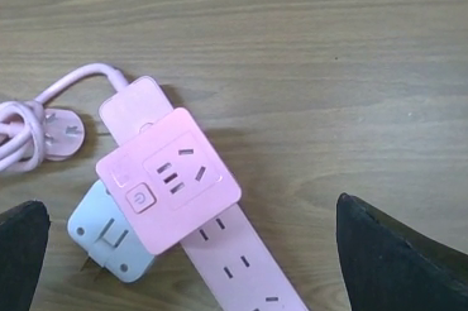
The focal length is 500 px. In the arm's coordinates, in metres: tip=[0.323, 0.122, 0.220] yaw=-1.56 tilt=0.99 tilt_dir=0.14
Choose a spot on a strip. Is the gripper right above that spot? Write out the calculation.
Strip: at (249, 287)
Where the gripper would land: (241, 204)
Gap right in the image ≈ -0.005 m
Gap up in the image ≈ -0.052 m
Image right, in the arm's axes = (cos(yaw), sin(yaw)) = (cos(-1.56), sin(-1.56)) = (0.011, -1.000)
Image up, in the arm's axes = (-sin(yaw), cos(yaw)) = (1.000, 0.011)
Move = gap right × image right + gap up × image up = -0.005 × (0.011, -1.000) + (-0.052) × (1.000, 0.011) = (-0.052, 0.004) m
Goal = tip + move = (0.323, 0.122) + (-0.052, 0.004) = (0.271, 0.126) m
Length of the move = √((-0.052)² + 0.004²) = 0.052 m
Lined up (within 0.02 m)? 0.052 ≥ 0.02, so no
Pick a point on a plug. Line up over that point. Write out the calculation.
Plug: at (108, 234)
Where the gripper would land: (241, 204)
Gap right in the image ≈ -0.102 m
Gap up in the image ≈ -0.020 m
Image right, in the arm's axes = (cos(yaw), sin(yaw)) = (cos(-1.56), sin(-1.56)) = (0.011, -1.000)
Image up, in the arm's axes = (-sin(yaw), cos(yaw)) = (1.000, 0.011)
Move = gap right × image right + gap up × image up = -0.102 × (0.011, -1.000) + (-0.020) × (1.000, 0.011) = (-0.021, 0.102) m
Goal = tip + move = (0.323, 0.122) + (-0.021, 0.102) = (0.302, 0.224) m
Length of the move = √((-0.021)² + 0.102²) = 0.104 m
Lined up to begin with (within 0.02 m)? 0.104 ≥ 0.02, so no
